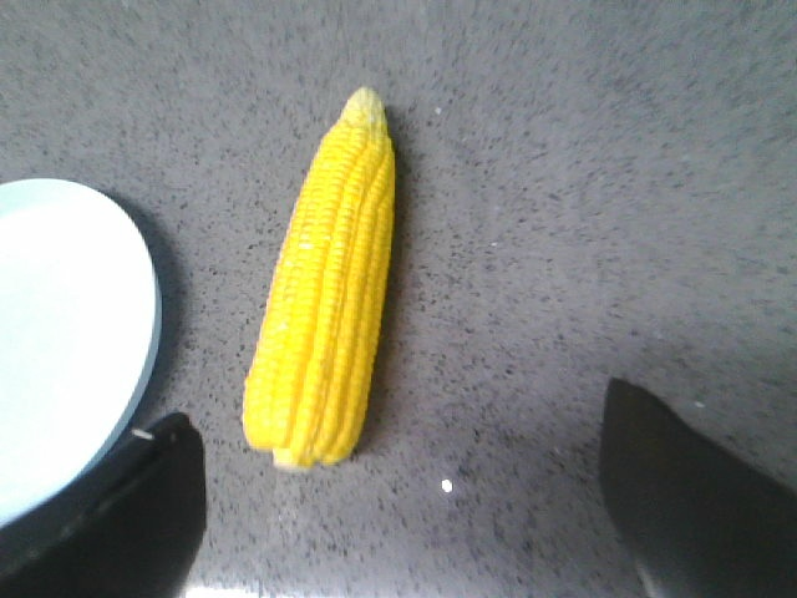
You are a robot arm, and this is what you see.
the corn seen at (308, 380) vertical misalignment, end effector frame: 5 centimeters down
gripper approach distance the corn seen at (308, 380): 11 centimeters
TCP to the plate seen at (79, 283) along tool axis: 21 centimeters
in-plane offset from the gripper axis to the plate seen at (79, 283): 17 centimeters to the left; 5 centimeters down
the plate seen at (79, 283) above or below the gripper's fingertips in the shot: above
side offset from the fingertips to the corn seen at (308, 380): 4 centimeters to the left
